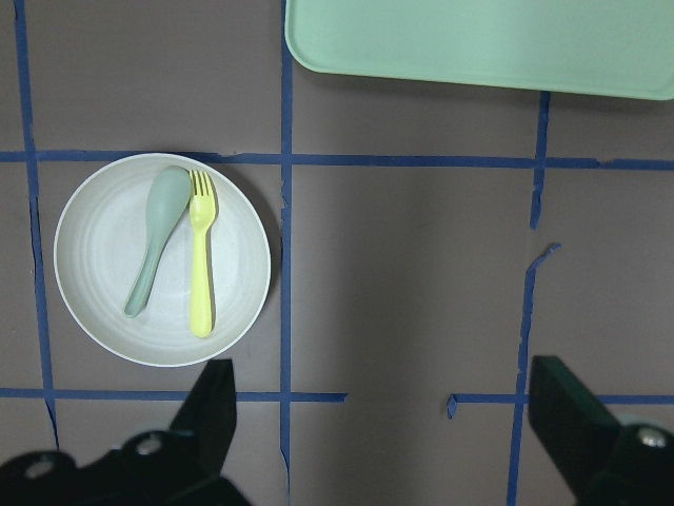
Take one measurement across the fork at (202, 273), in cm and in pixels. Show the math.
Real size ~ 15.8 cm
Edge pixels: (202, 171), (202, 336)
Apparent size = 336 - 171 = 165 px
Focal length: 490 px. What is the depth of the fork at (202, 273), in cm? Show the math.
Distance = focal length * real size / apparent size = 490 * 15.8 / 165 = 46.9 cm
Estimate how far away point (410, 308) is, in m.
0.486
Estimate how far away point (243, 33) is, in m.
0.443
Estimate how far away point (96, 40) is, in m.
0.443
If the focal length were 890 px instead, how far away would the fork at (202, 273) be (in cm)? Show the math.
Distance = focal length * real size / apparent size = 890 * 15.8 / 165 = 85.2 cm
